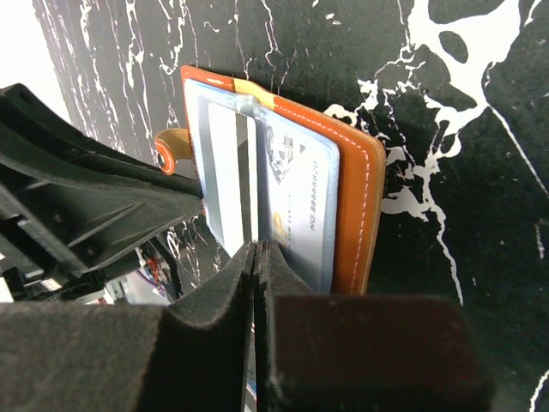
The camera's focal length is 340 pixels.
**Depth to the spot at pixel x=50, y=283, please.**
19.3 cm

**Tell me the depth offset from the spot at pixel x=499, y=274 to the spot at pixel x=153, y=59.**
12.9 cm

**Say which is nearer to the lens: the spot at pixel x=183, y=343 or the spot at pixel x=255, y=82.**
The spot at pixel x=183, y=343

